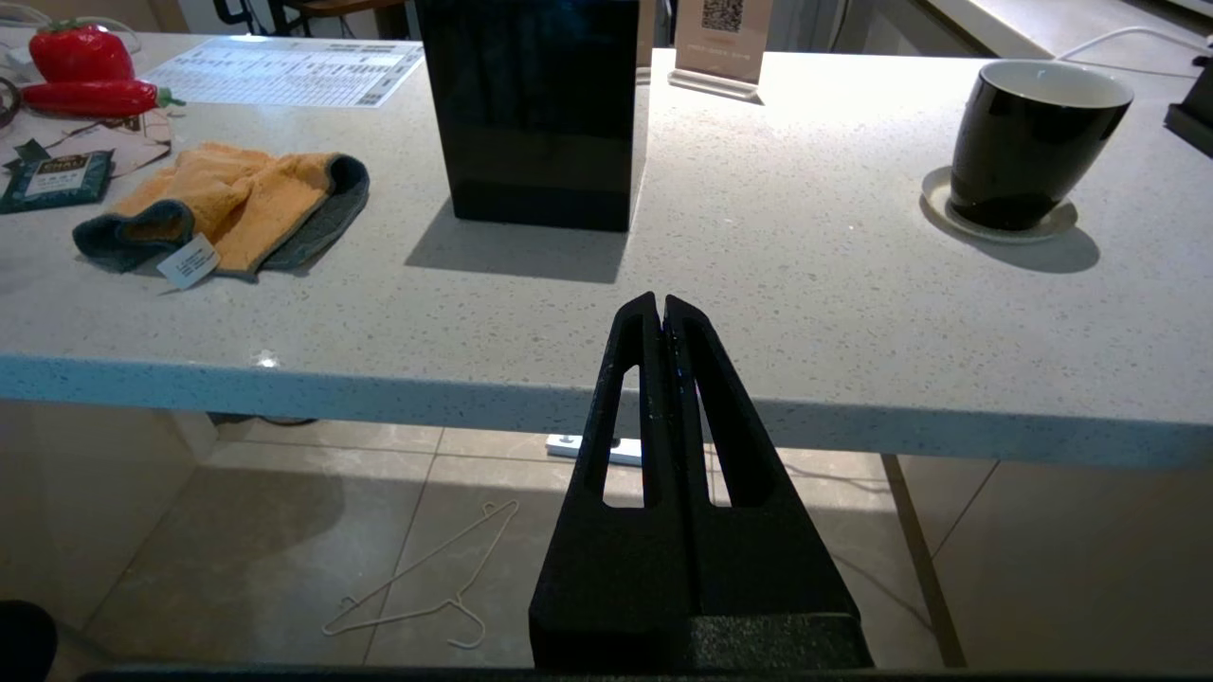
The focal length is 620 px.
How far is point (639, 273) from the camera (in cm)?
40.0
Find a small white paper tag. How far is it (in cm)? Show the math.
Position in the image: (189, 260)
Opposite edges: (168, 281), (212, 247)
Apparent span = √((212 - 168)² + (281 - 247)²) = 56 px
Physical span ≈ 3.0 cm
Depth = focal length × physical span / apparent span = 620 × 3.0 / 56 = 33.2 cm
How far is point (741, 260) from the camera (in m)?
0.415
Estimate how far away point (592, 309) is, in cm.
36.9
